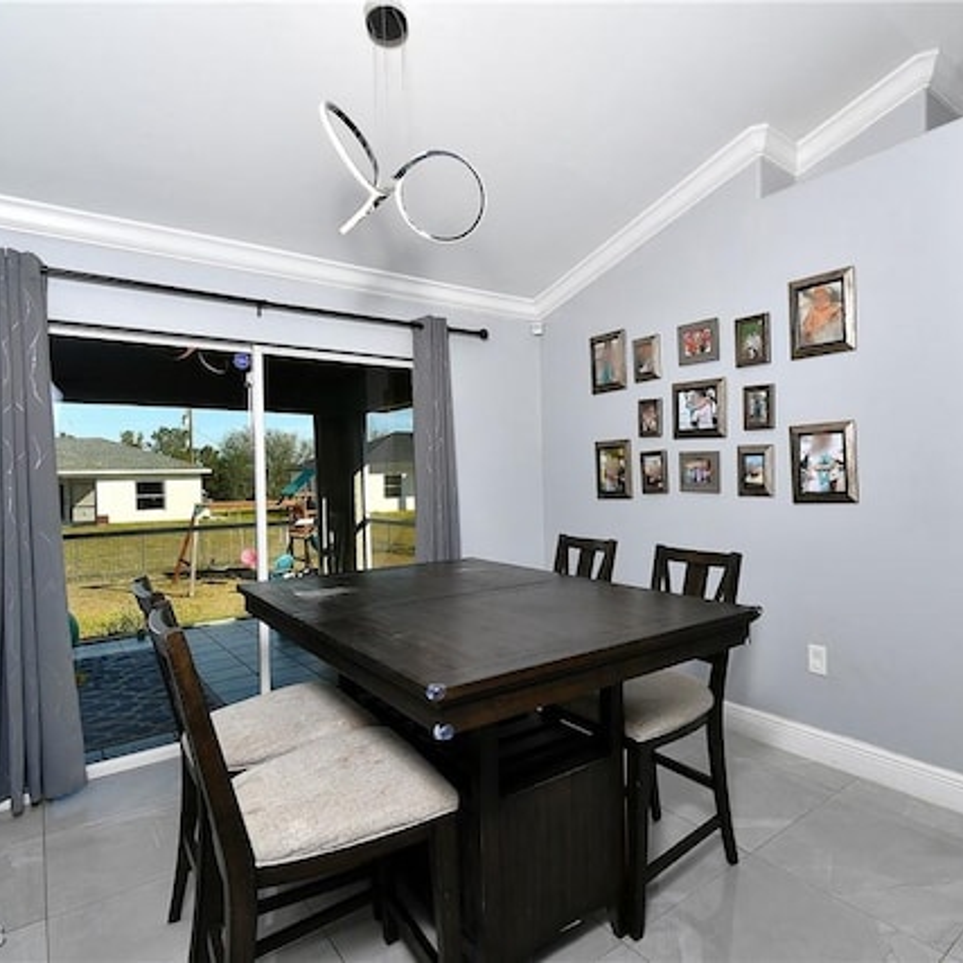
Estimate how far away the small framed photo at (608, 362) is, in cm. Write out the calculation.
Endpoints: (607, 332), (609, 392)
Real size ≈ 35.6 cm
Size in the image = √((609 - 607)² + (392 - 332)²) = 60 px
Focal length ≈ 620 px
Depth = focal length · real size / size in the image = 620 · 35.6 / 60 = 367.9 cm
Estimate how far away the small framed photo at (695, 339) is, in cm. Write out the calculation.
Endpoints: (698, 320), (698, 364)
Real size ≈ 21.9 cm
Size in the image = 364 - 320 = 44 px
Depth = focal length · real size / size in the image = 620 · 21.9 / 44 = 308.6 cm
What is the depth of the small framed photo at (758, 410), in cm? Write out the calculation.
Endpoints: (758, 384), (758, 430)
Real size ≈ 21.1 cm
Size in the image = 430 - 384 = 46 px
Depth = focal length · real size / size in the image = 620 · 21.1 / 46 = 284.4 cm
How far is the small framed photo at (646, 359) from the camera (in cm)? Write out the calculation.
Endpoints: (645, 336), (647, 382)
Real size ≈ 25.1 cm
Size in the image = √((647 - 645)² + (382 - 336)²) = 46 px
Depth = focal length · real size / size in the image = 620 · 25.1 / 46 = 338.3 cm
